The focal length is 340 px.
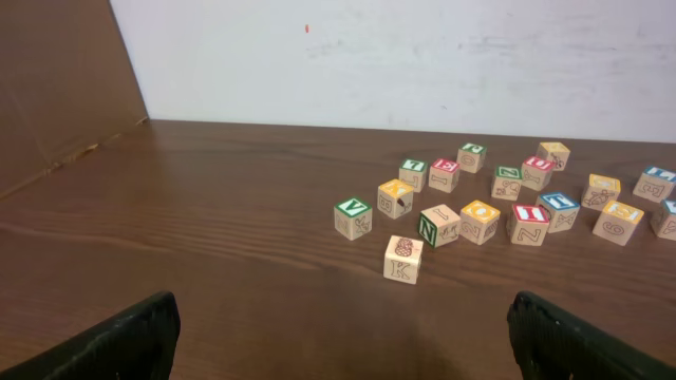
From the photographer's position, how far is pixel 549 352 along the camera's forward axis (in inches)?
2.94

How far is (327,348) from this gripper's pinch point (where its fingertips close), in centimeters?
18.8

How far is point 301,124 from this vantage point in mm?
646

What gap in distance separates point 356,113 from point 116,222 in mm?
402

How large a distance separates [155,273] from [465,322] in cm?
28.9

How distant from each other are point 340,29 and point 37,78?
1.484 feet

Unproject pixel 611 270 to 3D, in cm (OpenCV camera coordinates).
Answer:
(25.4, 7.6, 31.9)

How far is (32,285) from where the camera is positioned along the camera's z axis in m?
0.325

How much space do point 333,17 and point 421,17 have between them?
13.7 cm

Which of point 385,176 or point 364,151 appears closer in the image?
point 385,176

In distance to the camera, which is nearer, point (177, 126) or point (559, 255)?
point (559, 255)

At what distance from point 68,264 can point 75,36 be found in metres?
0.402

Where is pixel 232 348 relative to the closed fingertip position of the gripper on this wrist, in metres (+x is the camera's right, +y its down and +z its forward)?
(-0.082, 0.089, 0.169)

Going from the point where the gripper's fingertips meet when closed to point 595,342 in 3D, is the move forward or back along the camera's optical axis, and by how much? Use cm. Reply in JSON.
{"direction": "back", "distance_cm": 2.9}

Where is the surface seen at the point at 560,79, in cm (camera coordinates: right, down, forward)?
(33.8, -17.0, 52.3)

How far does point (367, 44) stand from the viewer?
0.551 metres

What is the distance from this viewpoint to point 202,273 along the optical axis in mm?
332

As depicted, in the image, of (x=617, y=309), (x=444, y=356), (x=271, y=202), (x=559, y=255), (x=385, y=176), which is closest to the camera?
(x=444, y=356)

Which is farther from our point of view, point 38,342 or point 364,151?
point 364,151

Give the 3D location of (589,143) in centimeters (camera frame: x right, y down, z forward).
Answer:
(40.0, -7.6, 54.5)

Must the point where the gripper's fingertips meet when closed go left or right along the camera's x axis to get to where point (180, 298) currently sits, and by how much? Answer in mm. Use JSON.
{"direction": "left", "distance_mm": 144}

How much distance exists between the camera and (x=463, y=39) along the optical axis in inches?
20.51

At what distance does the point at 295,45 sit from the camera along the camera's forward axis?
57.3 centimetres

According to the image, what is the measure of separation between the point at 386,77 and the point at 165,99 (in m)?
0.435

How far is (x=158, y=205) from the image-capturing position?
1.423 feet

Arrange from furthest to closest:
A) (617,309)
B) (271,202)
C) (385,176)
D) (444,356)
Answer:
(385,176), (271,202), (617,309), (444,356)

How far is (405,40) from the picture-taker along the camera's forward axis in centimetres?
53.7
